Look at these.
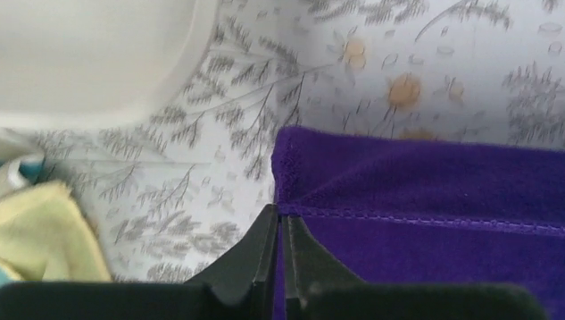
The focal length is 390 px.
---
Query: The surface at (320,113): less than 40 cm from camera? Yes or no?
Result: Yes.
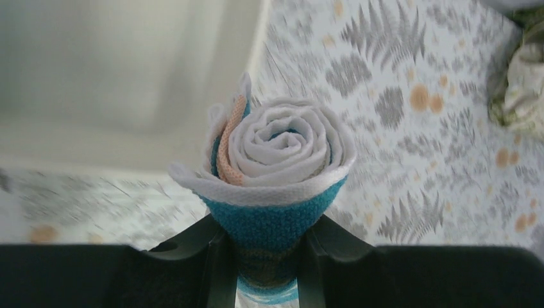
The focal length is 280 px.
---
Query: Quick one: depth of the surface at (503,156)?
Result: 55 cm.
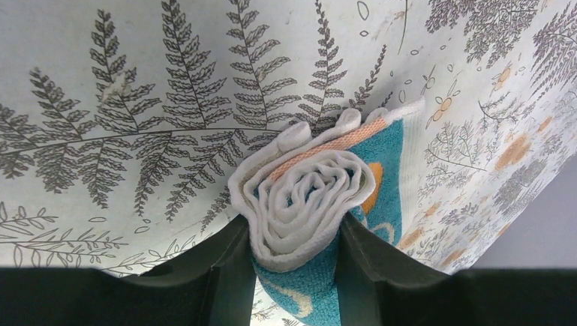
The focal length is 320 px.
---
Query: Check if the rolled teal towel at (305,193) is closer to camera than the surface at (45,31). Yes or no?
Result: No.
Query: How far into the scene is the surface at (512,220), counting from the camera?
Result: 62 cm.
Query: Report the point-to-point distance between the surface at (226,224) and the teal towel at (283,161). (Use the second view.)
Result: 3 cm.
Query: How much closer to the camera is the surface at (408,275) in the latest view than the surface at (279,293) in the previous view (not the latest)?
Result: 5 cm.
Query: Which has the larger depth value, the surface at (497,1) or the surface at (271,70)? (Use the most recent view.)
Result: The surface at (497,1).
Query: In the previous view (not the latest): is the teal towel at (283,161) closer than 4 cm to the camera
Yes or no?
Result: No.
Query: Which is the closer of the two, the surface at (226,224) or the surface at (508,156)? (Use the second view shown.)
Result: The surface at (226,224).
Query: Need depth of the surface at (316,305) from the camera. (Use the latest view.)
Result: 13 cm.
